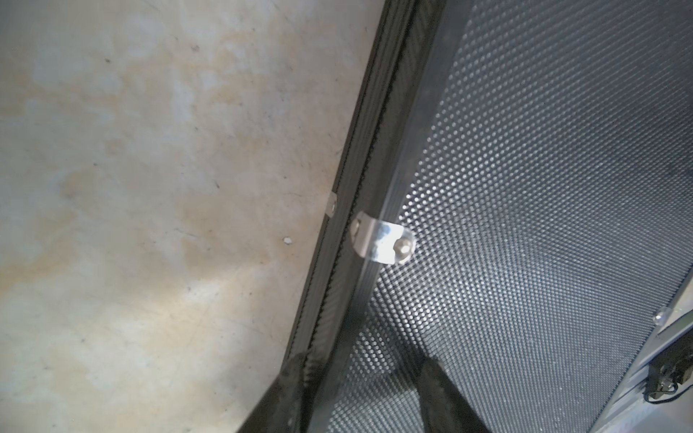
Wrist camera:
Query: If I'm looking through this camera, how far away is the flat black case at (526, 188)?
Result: About 8.2 cm
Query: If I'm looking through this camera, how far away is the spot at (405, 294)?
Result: About 7.7 cm
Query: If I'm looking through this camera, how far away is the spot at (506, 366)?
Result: About 10.8 cm
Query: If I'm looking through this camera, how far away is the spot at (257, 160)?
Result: About 10.8 cm
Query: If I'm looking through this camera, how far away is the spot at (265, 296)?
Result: About 12.7 cm
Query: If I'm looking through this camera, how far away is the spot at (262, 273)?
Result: About 12.3 cm
